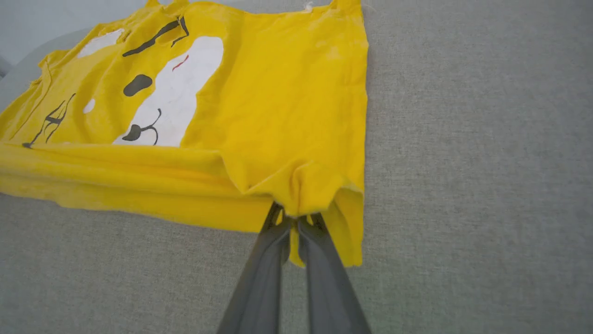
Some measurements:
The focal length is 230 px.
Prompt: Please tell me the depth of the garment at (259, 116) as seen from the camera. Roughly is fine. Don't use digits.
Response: Eighteen centimetres

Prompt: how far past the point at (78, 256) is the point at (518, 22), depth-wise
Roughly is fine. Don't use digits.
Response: Four centimetres

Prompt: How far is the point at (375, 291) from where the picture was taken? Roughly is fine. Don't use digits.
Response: Thirteen centimetres

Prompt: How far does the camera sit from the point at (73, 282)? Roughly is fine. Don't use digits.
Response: Sixteen centimetres

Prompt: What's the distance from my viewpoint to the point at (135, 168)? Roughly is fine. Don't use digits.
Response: Fourteen centimetres

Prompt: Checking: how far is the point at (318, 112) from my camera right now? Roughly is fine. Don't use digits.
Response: Seventeen centimetres

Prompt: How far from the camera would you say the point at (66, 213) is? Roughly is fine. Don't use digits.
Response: Nineteen centimetres

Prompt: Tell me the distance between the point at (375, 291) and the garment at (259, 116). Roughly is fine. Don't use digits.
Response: Fourteen centimetres

